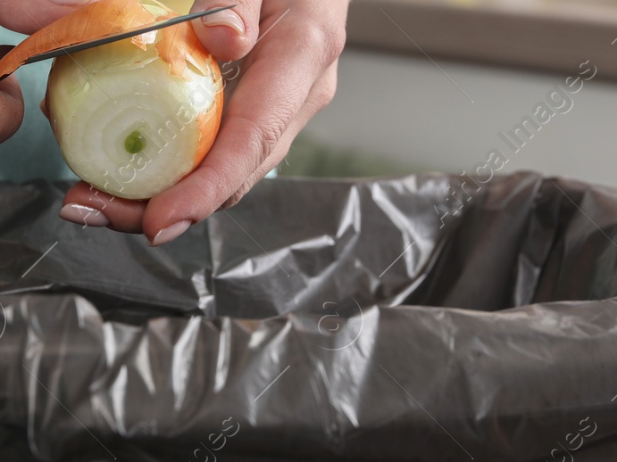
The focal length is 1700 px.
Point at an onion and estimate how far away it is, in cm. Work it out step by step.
Position in the image: (130, 97)
Edges: (85, 6), (173, 183)
Size in the image = √((173 − 85)² + (183 − 6)²) = 198 px
Actual size ≈ 7.2 cm
Depth = focal length × actual size / size in the image = 1700 × 7.2 / 198 = 61.8 cm
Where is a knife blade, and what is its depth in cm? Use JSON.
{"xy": [109, 37], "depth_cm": 56.8}
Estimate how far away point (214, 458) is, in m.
0.480
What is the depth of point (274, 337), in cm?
48.1
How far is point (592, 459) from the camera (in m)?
0.491
